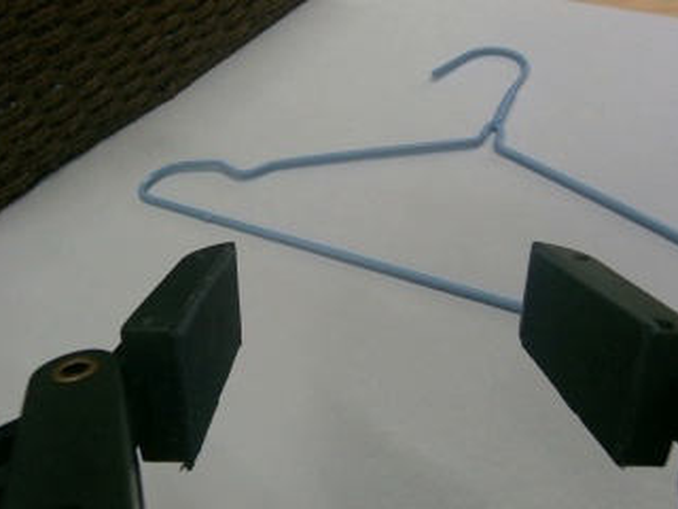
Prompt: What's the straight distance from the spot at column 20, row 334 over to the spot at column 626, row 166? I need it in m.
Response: 0.337 metres.

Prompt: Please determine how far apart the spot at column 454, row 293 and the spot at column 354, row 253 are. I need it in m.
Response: 0.055 metres.

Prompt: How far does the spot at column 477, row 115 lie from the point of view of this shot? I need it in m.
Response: 0.287 metres.

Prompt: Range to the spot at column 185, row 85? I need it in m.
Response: 0.366 metres.

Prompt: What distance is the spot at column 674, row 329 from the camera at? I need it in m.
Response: 0.067 metres.

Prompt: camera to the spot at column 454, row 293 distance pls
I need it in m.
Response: 0.217 metres.

